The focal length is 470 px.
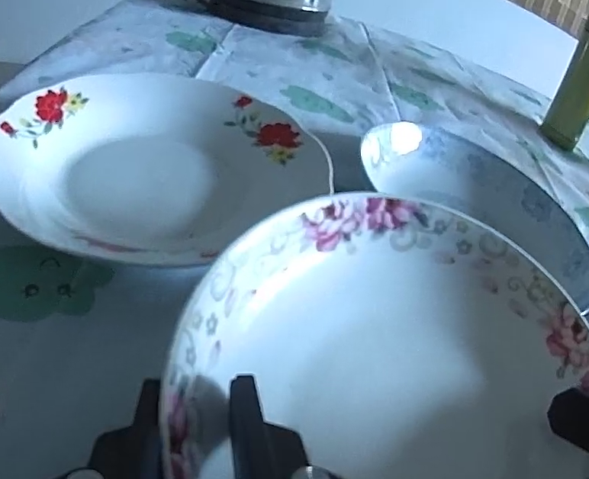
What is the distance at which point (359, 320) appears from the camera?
0.169m

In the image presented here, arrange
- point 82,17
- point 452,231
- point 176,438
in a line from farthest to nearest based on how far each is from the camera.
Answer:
point 82,17
point 452,231
point 176,438

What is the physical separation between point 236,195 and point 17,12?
2.133 metres

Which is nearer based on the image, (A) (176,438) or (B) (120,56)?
(A) (176,438)

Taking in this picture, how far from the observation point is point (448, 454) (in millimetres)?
147

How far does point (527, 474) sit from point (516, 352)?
1.98 inches

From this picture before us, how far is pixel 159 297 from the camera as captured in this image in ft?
0.606

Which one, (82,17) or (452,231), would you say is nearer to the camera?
(452,231)

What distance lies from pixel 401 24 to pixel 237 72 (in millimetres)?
1598

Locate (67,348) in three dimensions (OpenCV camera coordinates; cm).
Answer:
(-8.3, 4.0, 15.4)

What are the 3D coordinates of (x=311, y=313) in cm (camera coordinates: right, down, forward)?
(0.6, 2.6, 16.2)

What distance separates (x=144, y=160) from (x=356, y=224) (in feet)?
0.443

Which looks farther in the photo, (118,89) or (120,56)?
(120,56)

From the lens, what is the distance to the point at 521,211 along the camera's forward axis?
1.046 ft

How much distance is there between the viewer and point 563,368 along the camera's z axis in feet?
0.539

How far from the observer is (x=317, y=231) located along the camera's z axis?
0.166 meters

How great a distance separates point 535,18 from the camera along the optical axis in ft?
5.442

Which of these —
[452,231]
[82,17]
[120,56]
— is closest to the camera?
[452,231]

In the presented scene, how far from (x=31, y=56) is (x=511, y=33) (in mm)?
2153

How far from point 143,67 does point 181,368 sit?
1.051 ft

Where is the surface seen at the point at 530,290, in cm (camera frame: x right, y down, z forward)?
(10.0, 1.9, 17.7)

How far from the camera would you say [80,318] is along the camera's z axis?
0.165 metres

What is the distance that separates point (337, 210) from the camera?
169mm
